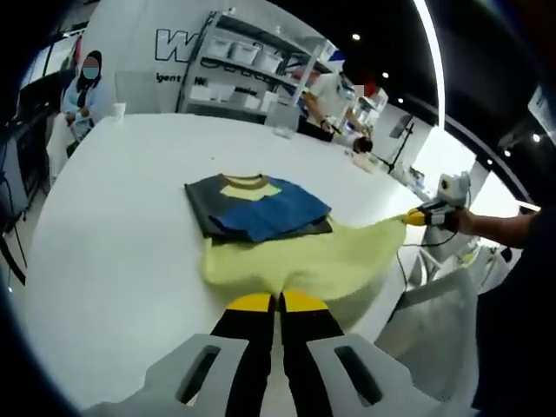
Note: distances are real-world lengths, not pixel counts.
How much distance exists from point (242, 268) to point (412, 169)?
4229 mm

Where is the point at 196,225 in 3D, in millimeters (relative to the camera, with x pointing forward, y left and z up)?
(291, 144, -29)

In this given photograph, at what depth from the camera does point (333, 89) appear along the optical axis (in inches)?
50.64

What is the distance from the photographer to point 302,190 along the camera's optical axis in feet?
1.725

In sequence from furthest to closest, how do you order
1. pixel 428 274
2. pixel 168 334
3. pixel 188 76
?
pixel 188 76 > pixel 428 274 > pixel 168 334

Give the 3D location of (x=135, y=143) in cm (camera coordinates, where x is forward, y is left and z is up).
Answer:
(42.0, 45.7, 20.3)

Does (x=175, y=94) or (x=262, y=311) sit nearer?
(x=262, y=311)

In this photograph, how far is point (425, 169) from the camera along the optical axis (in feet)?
13.649

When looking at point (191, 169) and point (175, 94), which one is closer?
point (191, 169)

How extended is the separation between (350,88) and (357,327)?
165.3 cm

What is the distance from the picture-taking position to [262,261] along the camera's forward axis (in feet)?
0.935

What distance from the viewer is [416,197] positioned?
154.7 cm

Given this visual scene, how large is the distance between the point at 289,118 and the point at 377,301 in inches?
94.88

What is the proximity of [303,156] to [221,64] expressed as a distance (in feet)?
7.395

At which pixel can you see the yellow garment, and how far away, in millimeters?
(300, 255), 325 millimeters

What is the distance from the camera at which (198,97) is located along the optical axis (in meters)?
1.645

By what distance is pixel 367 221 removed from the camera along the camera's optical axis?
1.836 ft

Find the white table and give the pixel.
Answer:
(114, 243)

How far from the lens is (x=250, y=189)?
0.439 metres
